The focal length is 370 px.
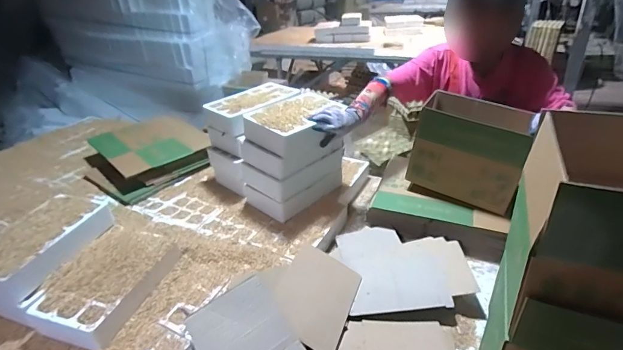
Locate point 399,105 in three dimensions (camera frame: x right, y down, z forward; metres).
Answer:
(0.539, -0.427, 2.259)

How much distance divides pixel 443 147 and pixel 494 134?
5.57 inches

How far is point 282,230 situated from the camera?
1103 millimetres

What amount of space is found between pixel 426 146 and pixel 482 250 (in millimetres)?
340

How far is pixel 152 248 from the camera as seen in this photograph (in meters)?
0.923

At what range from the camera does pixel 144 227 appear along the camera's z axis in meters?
1.099

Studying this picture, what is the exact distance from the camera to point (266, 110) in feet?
3.694

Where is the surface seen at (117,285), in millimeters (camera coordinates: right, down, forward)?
(-433, 245, 829)

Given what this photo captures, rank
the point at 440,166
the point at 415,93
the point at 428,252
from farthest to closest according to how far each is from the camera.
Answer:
1. the point at 415,93
2. the point at 440,166
3. the point at 428,252

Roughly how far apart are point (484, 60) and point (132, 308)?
120.9cm

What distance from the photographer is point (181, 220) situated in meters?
1.157

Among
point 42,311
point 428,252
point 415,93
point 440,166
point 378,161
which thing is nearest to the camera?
point 42,311

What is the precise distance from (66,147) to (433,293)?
5.085ft

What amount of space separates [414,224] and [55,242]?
0.942 meters

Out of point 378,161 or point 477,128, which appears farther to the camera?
point 378,161

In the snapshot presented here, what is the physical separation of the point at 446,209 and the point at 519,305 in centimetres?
66.8

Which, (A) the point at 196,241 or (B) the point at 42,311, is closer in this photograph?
(B) the point at 42,311

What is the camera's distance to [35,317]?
76.6cm

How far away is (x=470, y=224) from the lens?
107.8cm

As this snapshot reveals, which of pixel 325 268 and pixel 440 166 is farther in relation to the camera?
pixel 440 166

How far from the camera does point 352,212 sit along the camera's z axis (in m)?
1.250

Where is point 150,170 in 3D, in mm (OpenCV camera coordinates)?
(-560, -18, 1290)

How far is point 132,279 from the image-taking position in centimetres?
84.5
